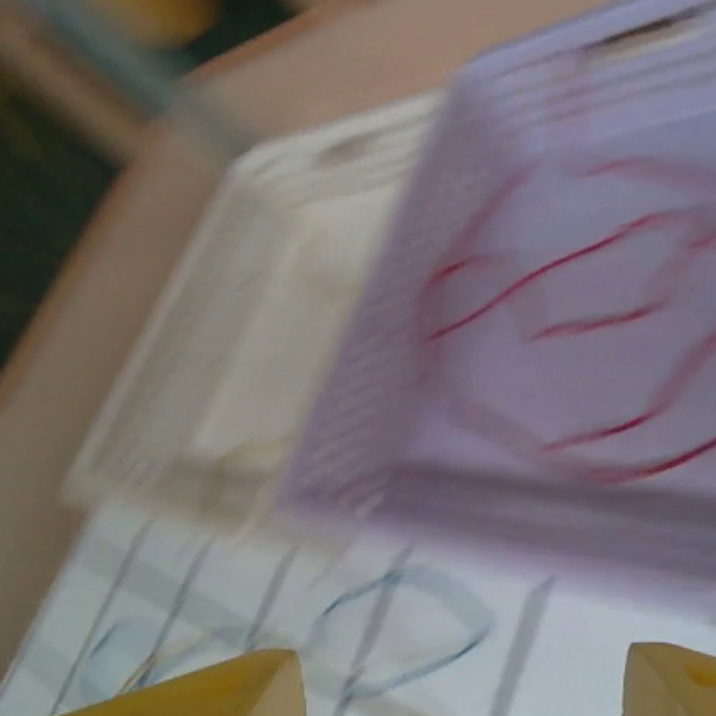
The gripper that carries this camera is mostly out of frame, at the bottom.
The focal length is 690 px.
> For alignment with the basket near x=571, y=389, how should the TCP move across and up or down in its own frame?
6.8 centimetres right, 8.5 centimetres down
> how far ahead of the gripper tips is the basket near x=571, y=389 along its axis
About 29.8 centimetres
